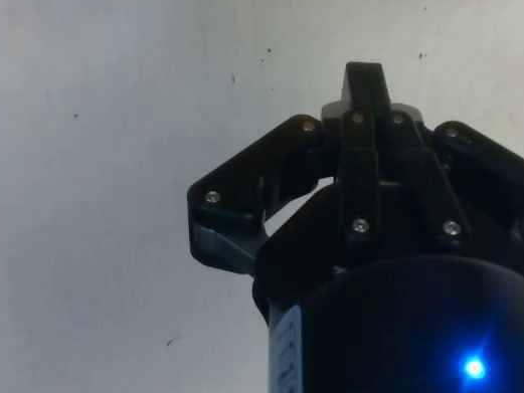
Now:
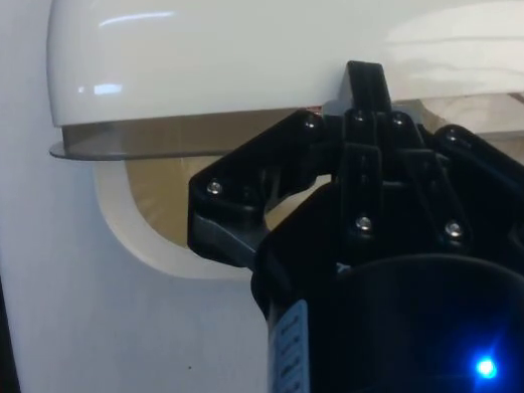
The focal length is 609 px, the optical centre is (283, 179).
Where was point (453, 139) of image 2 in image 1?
moved
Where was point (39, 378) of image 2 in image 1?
out of view
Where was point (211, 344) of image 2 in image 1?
[100, 86]
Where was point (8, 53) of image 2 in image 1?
out of view
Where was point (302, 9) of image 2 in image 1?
out of view
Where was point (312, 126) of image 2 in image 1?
moved
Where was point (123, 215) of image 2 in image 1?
out of view
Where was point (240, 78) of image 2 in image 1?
out of view
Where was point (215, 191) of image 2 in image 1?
moved
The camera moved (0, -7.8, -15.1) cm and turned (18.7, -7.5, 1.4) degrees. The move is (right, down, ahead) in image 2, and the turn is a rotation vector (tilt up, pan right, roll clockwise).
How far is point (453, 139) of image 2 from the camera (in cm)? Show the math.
Match in image 1: it moved, so can't triangulate
Depth ~ 17.8 cm
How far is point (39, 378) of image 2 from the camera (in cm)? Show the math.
Match in image 1: out of view, so can't triangulate
Depth ~ 62.3 cm
